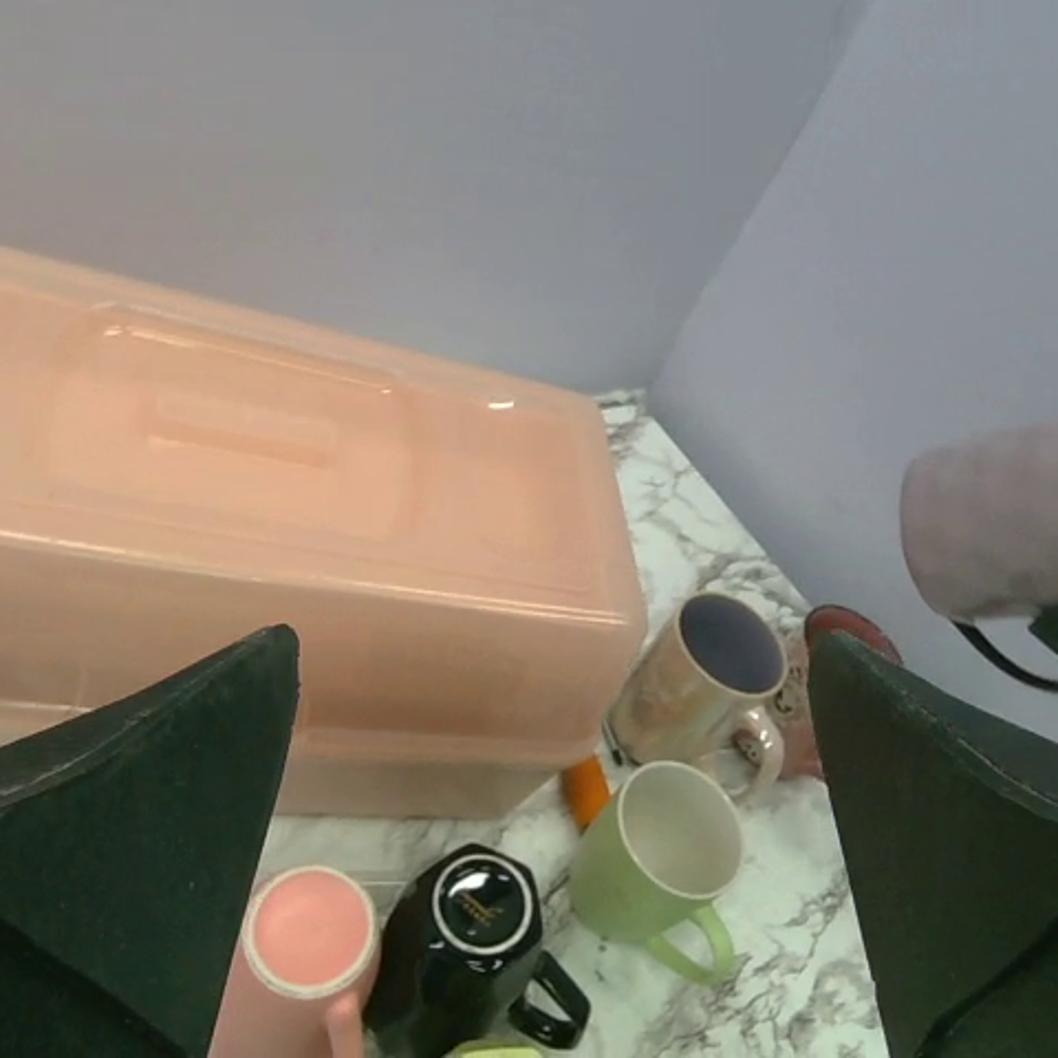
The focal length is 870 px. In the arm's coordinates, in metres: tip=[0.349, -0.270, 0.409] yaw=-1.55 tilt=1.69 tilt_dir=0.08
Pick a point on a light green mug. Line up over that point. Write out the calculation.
Light green mug: at (624, 880)
Going straight down, the gripper lands at: (333, 1009)
Offset right in the image ≈ 0.155 m
Offset up in the image ≈ 0.122 m
Image right, in the arm's axes = (cos(yaw), sin(yaw)) = (cos(-1.55), sin(-1.55)) = (0.021, -1.000)
Image up, in the arm's axes = (-sin(yaw), cos(yaw)) = (1.000, 0.021)
Move = offset right * image right + offset up * image up = 0.155 * (0.021, -1.000) + 0.122 * (1.000, 0.021) = (0.125, -0.152) m
Goal = tip + move = (0.349, -0.270) + (0.125, -0.152) = (0.474, -0.422) m
Length of the move = sqrt(0.125^2 + (-0.152)^2) = 0.197 m
Lined up already (within 0.02 m)? 0.197 >= 0.02, so no
